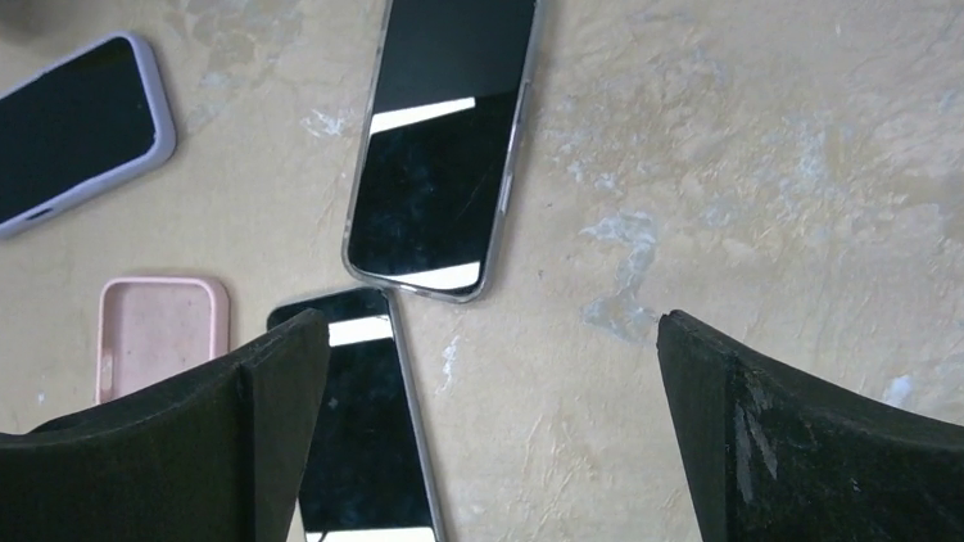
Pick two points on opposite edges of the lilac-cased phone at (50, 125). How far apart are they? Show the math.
Real span ≈ 7.7 cm
Edge pixels: (29, 81), (87, 201)
Span in pixels = √((87 − 29)² + (201 − 81)²) = 133 px
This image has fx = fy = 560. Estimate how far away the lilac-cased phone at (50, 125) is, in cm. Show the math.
Depth = focal length × real span ÷ span in pixels = 560 × 7.7 ÷ 133 = 32.4 cm
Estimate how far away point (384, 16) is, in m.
0.263
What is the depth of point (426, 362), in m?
0.268
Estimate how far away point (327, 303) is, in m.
0.276
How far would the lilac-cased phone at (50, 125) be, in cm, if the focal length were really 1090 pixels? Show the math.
Depth = focal length × real span ÷ span in pixels = 1090 × 7.7 ÷ 133 = 63.1 cm
